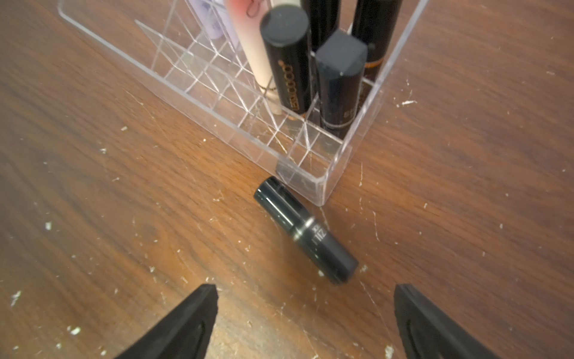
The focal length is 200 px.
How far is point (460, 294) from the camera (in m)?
0.128
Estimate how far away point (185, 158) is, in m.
0.168
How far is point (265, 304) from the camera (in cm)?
13.5
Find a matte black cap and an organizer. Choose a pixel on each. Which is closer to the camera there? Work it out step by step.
Matte black cap: pixel (321, 247), depth ≈ 12.5 cm
Organizer: pixel (152, 35), depth ≈ 20.9 cm
Compare the depths: 12.5 < 20.9
Closer to the camera: matte black cap
